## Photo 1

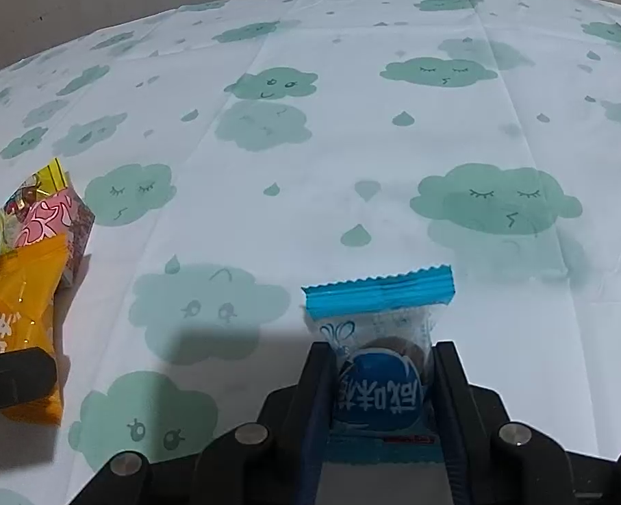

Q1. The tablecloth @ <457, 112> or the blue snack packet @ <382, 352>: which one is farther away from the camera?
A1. Of the pair the tablecloth @ <457, 112> and the blue snack packet @ <382, 352>, the one farther out is the tablecloth.

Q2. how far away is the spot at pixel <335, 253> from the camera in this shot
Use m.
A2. From the viewpoint of this photo, the spot at pixel <335, 253> is 0.163 meters away.

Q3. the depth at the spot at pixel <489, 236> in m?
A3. The spot at pixel <489, 236> is at a depth of 0.154 meters.

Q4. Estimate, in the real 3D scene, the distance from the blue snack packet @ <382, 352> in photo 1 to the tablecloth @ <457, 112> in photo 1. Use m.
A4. The 3D distance between the blue snack packet @ <382, 352> in photo 1 and the tablecloth @ <457, 112> in photo 1 comes to 0.160 meters.

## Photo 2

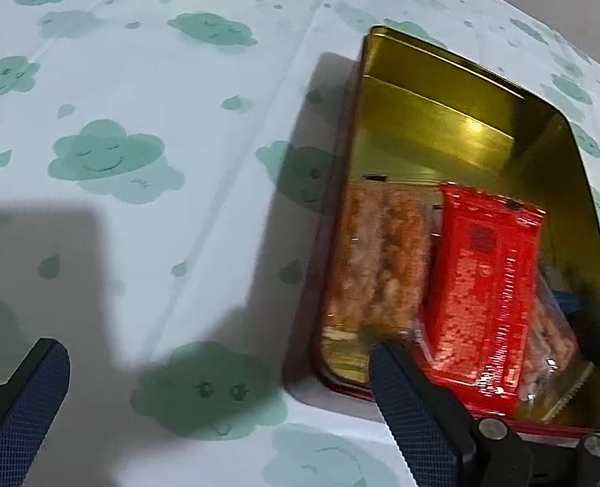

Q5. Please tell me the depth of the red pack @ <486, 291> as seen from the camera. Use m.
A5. The red pack @ <486, 291> sits 0.177 meters from the camera.

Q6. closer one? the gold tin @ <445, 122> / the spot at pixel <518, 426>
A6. Measured from the camera, the closer of the gold tin @ <445, 122> and the spot at pixel <518, 426> is the spot at pixel <518, 426>.

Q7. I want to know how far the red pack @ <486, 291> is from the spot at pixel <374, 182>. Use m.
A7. The vector from the red pack @ <486, 291> to the spot at pixel <374, 182> has a length of 0.074 meters.

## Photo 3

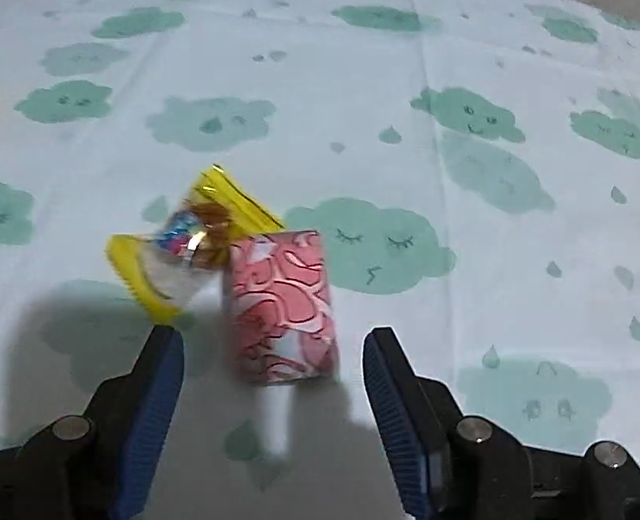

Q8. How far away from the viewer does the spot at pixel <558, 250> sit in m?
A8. From where the picture was taken, the spot at pixel <558, 250> is about 0.202 meters away.

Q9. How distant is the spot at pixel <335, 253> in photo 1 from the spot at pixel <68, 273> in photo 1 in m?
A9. The spot at pixel <68, 273> in photo 1 and the spot at pixel <335, 253> in photo 1 sit about 0.126 meters from each other.

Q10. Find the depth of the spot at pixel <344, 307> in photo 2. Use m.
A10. Judging by eye, the spot at pixel <344, 307> in photo 2 is 0.168 meters from the camera.

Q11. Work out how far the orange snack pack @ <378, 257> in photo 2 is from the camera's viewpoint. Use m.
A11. Along the camera's viewing axis, the orange snack pack @ <378, 257> in photo 2 is 0.176 meters out.

